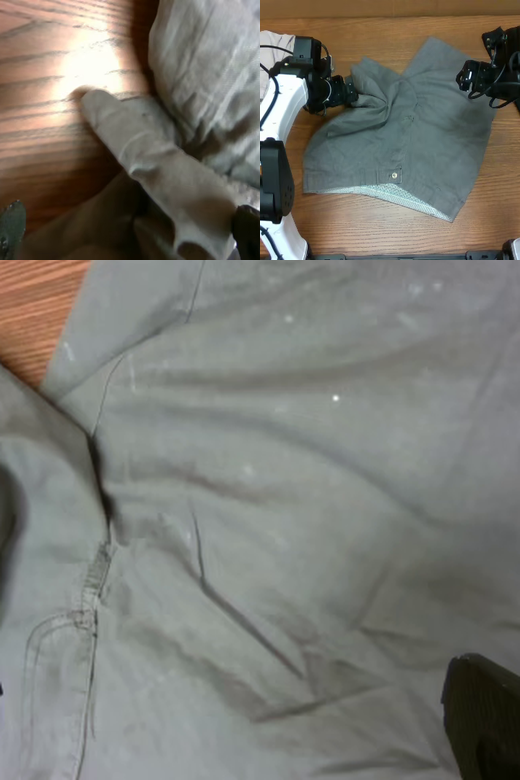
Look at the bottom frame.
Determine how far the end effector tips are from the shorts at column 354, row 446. 0.183 m
